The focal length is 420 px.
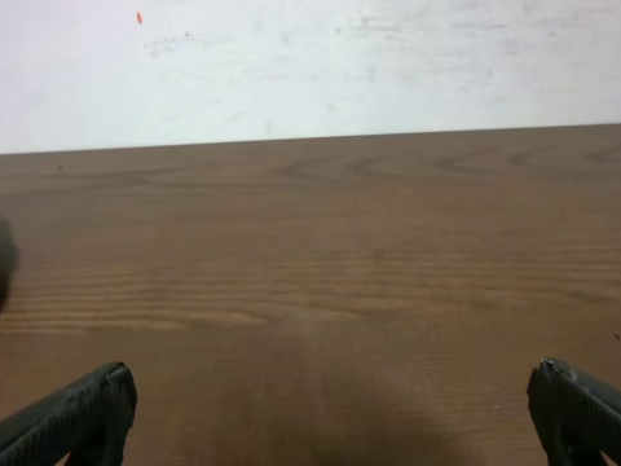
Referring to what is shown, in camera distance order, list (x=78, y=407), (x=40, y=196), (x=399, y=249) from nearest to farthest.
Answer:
(x=78, y=407), (x=399, y=249), (x=40, y=196)

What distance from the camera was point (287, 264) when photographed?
1.254ft

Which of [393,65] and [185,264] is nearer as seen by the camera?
[185,264]

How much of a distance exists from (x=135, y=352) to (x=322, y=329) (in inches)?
5.42

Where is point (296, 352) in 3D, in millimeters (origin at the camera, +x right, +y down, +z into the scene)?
(-9, 85, 301)

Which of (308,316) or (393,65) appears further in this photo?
(393,65)

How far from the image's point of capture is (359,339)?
307 mm

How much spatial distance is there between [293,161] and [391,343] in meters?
0.318

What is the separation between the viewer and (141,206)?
483mm

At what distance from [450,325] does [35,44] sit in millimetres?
597

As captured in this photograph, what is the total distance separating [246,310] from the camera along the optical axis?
340mm

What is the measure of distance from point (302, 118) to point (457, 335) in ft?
1.299

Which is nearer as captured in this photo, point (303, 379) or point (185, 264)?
point (303, 379)

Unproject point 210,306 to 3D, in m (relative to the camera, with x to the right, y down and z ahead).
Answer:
(-0.081, 0.059, 0.345)

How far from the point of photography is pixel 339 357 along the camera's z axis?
29.5 centimetres

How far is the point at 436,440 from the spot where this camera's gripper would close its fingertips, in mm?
184

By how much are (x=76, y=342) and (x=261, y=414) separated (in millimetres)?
160

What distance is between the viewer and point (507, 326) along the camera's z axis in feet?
1.002

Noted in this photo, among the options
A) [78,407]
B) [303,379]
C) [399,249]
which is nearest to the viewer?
[78,407]

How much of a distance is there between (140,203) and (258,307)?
0.229 metres

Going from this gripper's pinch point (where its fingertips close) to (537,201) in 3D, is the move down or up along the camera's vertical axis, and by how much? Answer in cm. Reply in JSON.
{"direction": "up", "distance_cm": 6.8}

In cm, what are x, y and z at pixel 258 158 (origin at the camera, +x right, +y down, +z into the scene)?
(-6.9, -9.9, 56.4)

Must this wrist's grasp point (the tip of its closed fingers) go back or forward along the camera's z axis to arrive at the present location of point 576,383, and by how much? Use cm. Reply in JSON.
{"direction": "back", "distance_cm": 1.9}

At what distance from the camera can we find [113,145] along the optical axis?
62.2 centimetres

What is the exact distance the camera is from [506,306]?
1.058 feet

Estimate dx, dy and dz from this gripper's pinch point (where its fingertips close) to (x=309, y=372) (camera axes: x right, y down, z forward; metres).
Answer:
(-0.004, 0.061, 0.191)

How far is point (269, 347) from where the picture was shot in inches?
12.04
